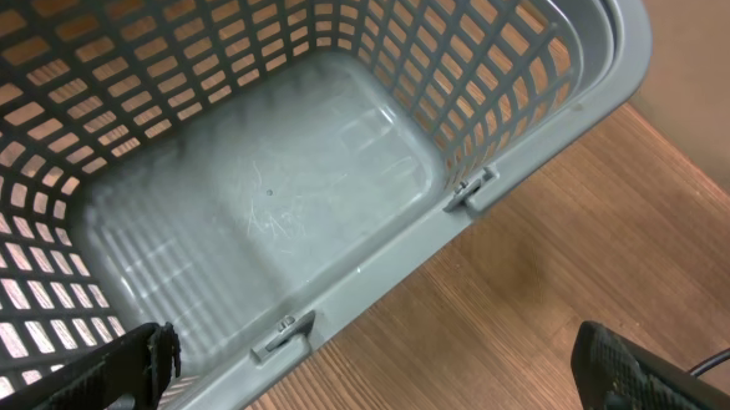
The grey basket at (251, 217) appears at a camera distance of 17 inches.
The grey basket at (251, 217) is positioned to the gripper's left.
